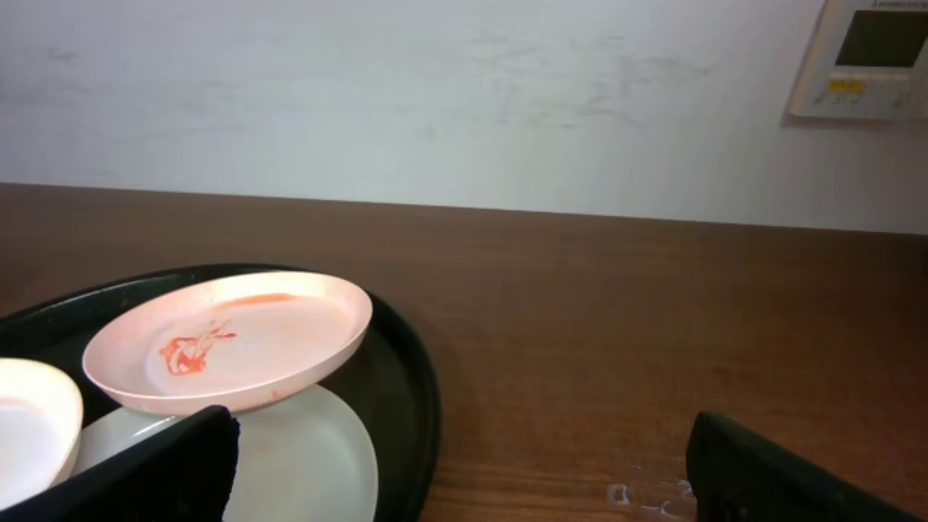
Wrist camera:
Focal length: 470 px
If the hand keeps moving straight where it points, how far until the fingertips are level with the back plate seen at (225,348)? Still 20.8 centimetres.
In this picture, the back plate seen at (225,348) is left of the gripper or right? The answer is left.
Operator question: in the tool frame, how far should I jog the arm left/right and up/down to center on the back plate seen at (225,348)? It's 17.1 centimetres left and 12.8 centimetres down.
